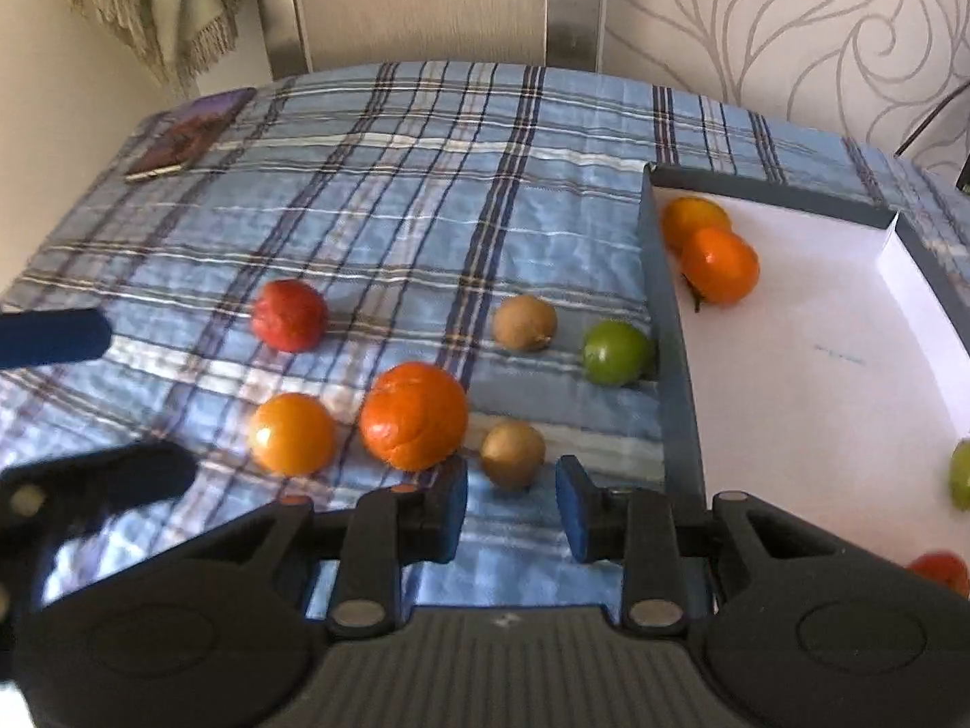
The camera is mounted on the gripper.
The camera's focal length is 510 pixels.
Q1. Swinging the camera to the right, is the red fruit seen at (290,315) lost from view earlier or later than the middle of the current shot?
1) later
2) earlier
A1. 2

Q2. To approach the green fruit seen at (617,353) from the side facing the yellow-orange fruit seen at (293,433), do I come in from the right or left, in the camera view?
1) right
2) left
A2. 2

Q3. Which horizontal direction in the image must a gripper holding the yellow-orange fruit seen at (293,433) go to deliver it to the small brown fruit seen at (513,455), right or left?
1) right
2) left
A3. 1

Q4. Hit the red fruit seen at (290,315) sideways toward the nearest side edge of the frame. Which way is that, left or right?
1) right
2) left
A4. 2

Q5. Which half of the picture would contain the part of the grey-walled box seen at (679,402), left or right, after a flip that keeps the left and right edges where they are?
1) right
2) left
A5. 1

